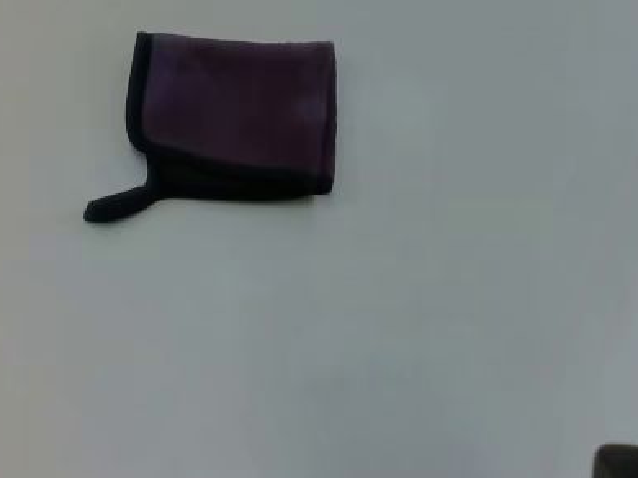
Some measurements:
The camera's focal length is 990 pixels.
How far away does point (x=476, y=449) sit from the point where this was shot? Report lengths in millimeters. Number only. 491
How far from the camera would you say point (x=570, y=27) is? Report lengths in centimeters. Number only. 64.6
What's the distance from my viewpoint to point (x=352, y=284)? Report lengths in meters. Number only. 0.537
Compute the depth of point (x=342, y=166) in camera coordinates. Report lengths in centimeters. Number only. 57.8
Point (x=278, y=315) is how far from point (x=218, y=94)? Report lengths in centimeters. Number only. 14.5
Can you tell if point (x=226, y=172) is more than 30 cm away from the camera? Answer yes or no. yes
